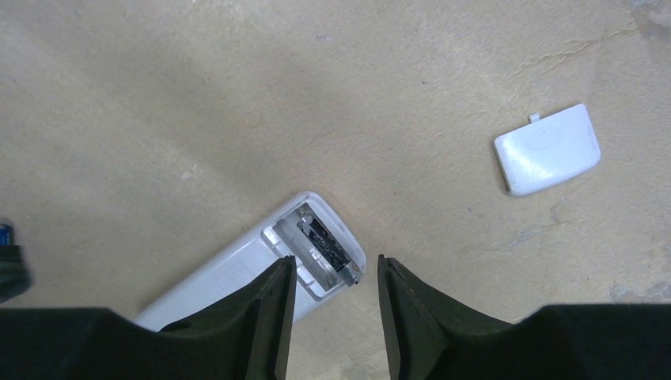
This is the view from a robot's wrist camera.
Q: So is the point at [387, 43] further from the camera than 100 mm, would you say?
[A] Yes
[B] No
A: [A]
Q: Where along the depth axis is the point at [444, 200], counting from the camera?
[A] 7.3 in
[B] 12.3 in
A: [A]
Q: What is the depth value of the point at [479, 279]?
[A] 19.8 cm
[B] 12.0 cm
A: [A]
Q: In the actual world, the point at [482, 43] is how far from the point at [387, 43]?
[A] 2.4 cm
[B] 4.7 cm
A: [B]
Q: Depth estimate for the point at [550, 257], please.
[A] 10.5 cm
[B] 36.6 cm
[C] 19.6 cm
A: [C]
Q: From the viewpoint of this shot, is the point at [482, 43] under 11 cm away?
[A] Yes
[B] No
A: [B]
